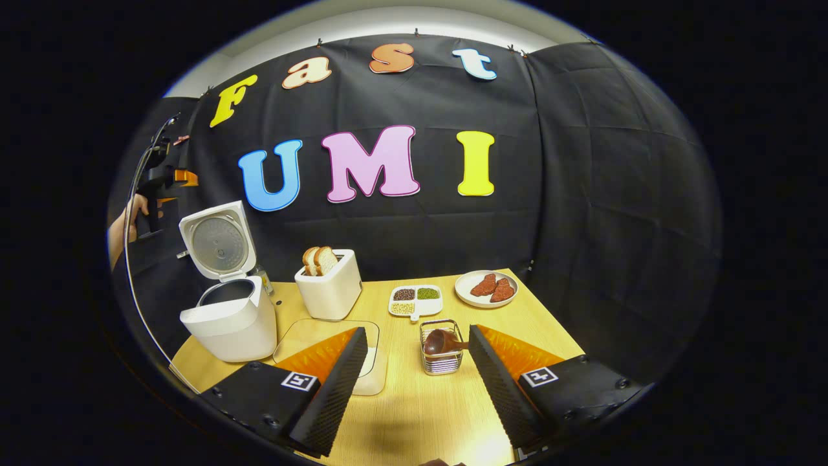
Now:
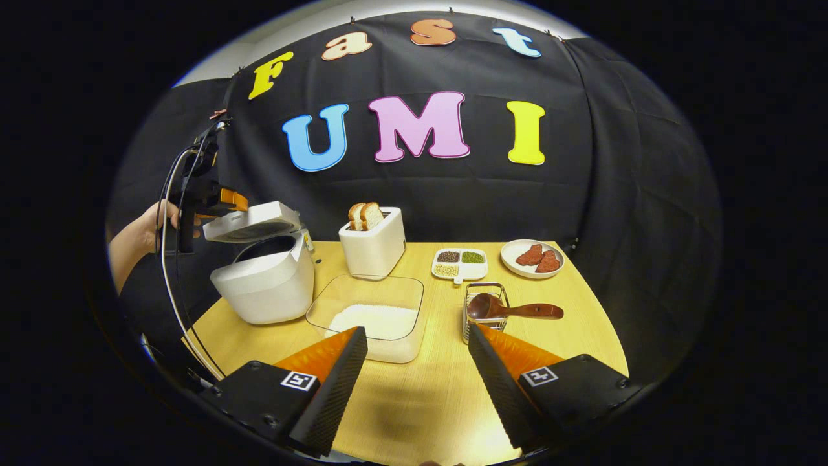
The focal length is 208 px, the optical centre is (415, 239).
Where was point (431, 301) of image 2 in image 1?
[391, 338]
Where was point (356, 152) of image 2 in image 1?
[309, 191]
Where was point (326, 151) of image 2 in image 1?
[280, 190]
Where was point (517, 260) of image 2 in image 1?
[472, 292]
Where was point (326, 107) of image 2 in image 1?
[281, 143]
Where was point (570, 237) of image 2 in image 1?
[525, 260]
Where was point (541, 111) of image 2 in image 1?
[490, 139]
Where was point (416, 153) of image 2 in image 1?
[368, 192]
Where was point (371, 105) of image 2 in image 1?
[324, 141]
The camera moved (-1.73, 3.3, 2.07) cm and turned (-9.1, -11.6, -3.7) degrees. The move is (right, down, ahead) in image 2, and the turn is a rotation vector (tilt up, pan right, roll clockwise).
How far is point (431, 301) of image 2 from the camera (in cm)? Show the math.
In image 1: (391, 338)
Lens distortion: too large to triangulate
Depth by eye ≈ 45.8 cm
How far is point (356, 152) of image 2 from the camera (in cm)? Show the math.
In image 1: (309, 191)
Lens distortion: too large to triangulate
Depth by eye ≈ 70.3 cm
